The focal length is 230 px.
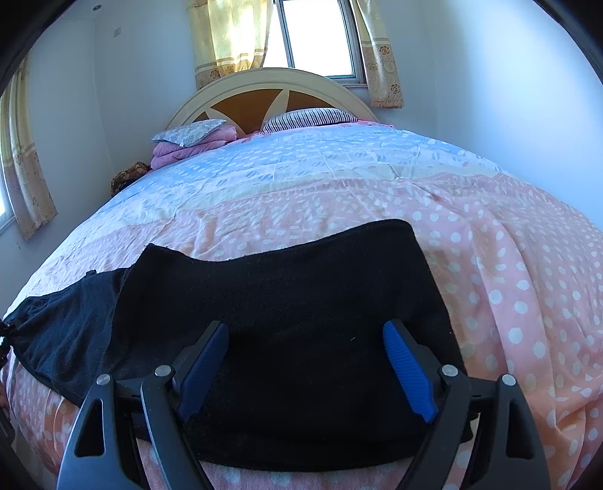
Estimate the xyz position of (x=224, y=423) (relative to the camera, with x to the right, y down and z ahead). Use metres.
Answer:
(-0.037, 0.076, 0.084)

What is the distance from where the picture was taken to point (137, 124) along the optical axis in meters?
1.361

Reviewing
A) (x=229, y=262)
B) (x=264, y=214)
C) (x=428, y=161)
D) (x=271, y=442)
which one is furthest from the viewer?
(x=428, y=161)

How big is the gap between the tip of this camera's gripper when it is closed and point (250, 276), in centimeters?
4.4

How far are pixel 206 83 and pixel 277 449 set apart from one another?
202.9 centimetres

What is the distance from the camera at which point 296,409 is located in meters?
0.086

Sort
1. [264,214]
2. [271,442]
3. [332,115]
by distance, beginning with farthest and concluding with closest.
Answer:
[332,115] > [264,214] > [271,442]

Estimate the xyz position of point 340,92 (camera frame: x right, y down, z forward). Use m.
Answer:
(0.274, -1.257, 1.402)

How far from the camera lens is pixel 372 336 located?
106 millimetres

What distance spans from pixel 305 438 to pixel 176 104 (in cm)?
211.7

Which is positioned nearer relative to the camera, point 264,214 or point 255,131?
point 264,214

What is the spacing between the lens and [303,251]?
14.7cm

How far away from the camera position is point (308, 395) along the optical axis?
9.0cm

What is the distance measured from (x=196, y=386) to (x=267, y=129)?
157.5cm

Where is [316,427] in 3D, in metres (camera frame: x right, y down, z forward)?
(0.006, 0.071, 0.079)

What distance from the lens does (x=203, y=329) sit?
0.117m

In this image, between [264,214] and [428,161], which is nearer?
[264,214]

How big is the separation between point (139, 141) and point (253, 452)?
7.383 feet

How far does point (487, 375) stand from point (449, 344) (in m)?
0.035

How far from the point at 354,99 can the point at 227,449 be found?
1.930 m

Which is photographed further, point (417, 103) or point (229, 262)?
point (417, 103)

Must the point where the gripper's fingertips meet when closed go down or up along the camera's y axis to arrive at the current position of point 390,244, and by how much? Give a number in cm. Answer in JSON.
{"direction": "up", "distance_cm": 4.6}

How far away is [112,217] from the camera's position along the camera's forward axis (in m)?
0.493

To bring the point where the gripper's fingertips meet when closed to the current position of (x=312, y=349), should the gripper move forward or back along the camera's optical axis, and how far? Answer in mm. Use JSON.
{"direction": "back", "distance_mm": 25}

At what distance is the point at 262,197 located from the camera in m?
0.346

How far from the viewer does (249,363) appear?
0.337 ft

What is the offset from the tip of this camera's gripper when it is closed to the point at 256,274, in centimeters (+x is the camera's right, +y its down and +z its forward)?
(-3.0, -2.7, 1.1)
